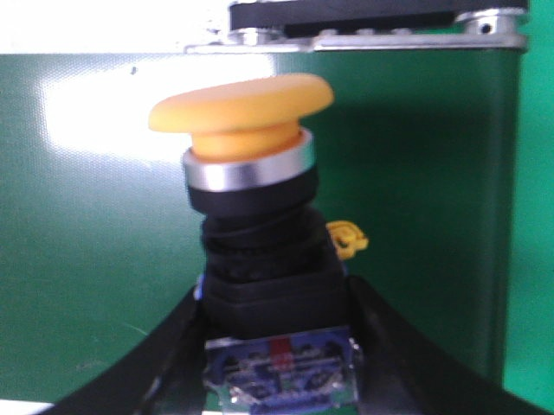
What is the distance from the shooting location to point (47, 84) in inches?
6.70

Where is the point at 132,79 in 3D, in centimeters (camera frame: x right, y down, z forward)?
(-5.5, -4.6, 16.8)

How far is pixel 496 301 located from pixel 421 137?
0.072m

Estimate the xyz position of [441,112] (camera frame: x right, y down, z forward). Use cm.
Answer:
(6.3, -3.2, 16.2)

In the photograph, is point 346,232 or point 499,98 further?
point 499,98

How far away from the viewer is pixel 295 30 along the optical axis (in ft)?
0.552

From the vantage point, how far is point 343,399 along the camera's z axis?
101 millimetres

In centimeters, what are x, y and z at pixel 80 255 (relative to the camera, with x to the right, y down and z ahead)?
(-8.1, 2.4, 17.8)

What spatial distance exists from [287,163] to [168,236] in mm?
101

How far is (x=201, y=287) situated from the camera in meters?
0.104

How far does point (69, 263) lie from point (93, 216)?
0.075 feet

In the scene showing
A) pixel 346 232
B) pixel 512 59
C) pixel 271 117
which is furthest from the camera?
pixel 512 59

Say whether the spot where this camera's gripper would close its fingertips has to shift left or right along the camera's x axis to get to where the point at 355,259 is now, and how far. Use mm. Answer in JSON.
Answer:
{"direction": "right", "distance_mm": 30}

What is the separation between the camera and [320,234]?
98 mm

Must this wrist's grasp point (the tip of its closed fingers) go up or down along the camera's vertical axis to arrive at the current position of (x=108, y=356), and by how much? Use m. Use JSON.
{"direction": "down", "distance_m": 0.036}

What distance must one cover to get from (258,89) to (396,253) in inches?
4.24

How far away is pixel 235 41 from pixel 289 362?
0.408 feet

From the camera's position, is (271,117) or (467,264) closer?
(271,117)

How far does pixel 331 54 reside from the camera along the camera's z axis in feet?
0.533

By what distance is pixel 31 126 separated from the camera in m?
0.173

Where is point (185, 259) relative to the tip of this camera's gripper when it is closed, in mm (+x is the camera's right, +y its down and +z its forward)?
(-39, -6, 59)

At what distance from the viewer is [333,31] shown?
16.5cm

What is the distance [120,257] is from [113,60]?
79 mm

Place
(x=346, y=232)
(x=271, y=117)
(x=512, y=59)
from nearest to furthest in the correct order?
1. (x=271, y=117)
2. (x=346, y=232)
3. (x=512, y=59)

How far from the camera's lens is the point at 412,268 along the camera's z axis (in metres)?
0.170

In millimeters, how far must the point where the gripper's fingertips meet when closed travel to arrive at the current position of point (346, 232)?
30
